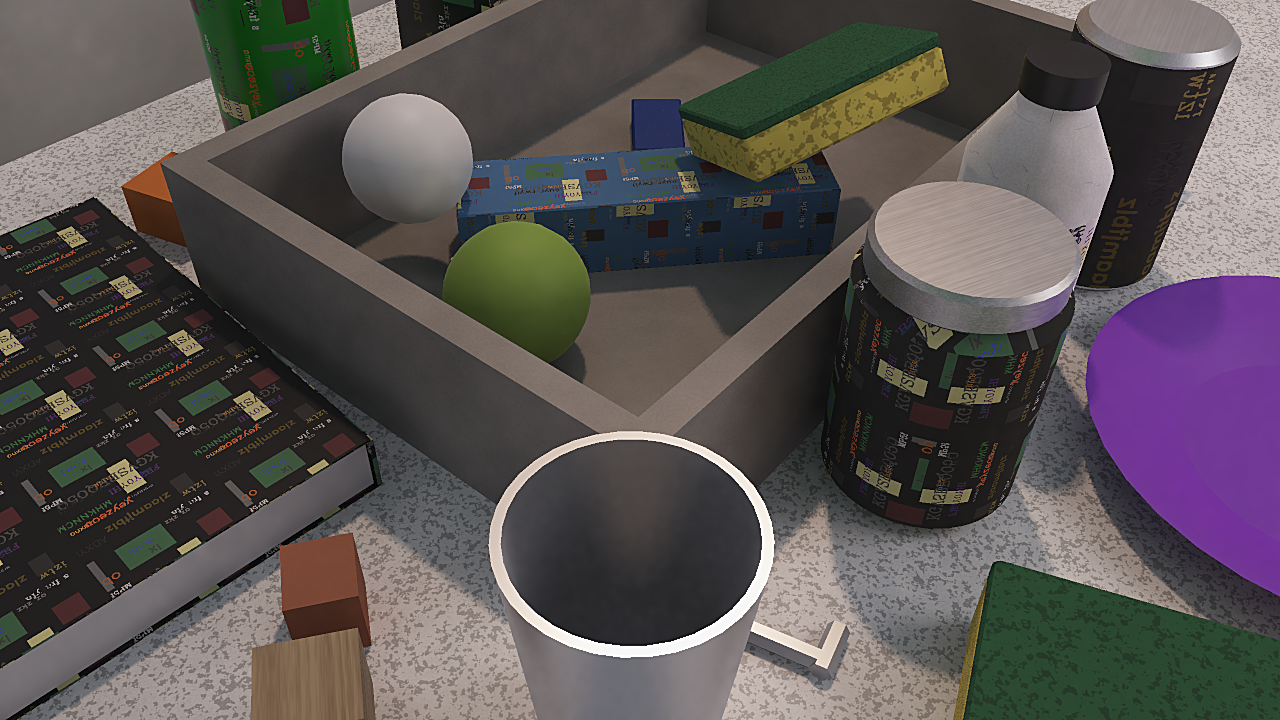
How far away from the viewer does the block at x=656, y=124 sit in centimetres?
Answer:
The depth is 60.2 cm.
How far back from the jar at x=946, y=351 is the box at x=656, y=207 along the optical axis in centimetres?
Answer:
That's about 15.2 cm.
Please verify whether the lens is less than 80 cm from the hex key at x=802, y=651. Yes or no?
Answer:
yes
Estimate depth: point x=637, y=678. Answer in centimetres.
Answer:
I'd say 26.4 cm.
